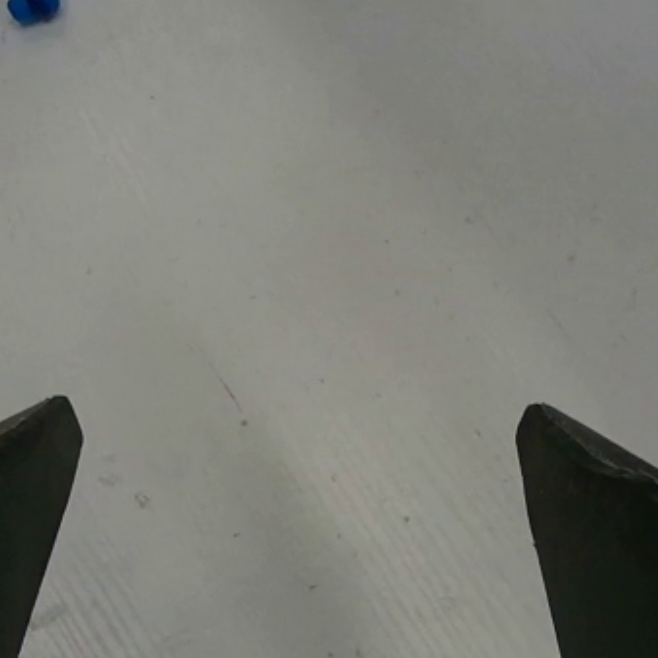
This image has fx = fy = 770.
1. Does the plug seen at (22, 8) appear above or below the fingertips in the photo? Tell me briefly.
In the photo, the plug seen at (22, 8) is above the fingertips.
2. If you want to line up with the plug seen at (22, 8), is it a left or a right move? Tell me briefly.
left
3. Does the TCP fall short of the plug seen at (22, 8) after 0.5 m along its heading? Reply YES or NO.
NO
